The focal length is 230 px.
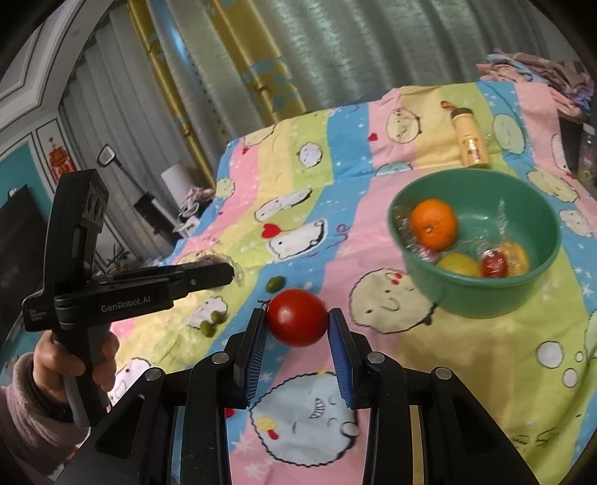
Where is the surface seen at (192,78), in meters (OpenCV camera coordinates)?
(-0.567, -0.965, 0.887)

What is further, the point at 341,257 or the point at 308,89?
the point at 308,89

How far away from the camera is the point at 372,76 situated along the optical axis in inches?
28.61

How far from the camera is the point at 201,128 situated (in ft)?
3.418

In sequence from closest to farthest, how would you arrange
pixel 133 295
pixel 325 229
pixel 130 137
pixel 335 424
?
pixel 133 295
pixel 335 424
pixel 325 229
pixel 130 137

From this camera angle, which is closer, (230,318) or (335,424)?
(335,424)

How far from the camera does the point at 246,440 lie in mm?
163

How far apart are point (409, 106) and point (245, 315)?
0.597 m

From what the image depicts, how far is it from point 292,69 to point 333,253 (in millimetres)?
990

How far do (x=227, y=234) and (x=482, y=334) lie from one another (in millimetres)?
571

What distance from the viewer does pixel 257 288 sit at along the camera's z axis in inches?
14.29

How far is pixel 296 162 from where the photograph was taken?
65.5cm

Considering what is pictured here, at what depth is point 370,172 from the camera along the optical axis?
0.568 m

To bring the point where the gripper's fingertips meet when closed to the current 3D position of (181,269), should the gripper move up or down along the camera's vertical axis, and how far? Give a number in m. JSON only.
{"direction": "up", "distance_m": 0.026}

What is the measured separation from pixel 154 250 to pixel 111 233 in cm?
67.6

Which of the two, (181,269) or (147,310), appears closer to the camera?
(147,310)

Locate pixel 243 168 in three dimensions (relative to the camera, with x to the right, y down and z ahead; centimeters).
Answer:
(-18.2, -30.0, 74.0)

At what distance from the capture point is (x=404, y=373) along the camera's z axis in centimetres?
6.6

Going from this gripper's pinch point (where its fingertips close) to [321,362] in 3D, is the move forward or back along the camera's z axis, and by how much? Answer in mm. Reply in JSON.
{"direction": "forward", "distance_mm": 84}

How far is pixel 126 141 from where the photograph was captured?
125.7 cm

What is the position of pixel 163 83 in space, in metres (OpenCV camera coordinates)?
(-0.799, -1.032, 0.923)

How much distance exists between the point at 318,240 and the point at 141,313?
32.6 cm

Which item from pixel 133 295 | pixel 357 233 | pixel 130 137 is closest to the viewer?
pixel 133 295

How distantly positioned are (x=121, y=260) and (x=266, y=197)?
226.4 cm

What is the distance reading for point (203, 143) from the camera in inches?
42.62

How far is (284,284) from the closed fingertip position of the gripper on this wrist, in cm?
21.3

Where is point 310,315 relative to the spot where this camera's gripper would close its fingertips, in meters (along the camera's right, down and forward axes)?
(0.006, -0.007, -0.017)
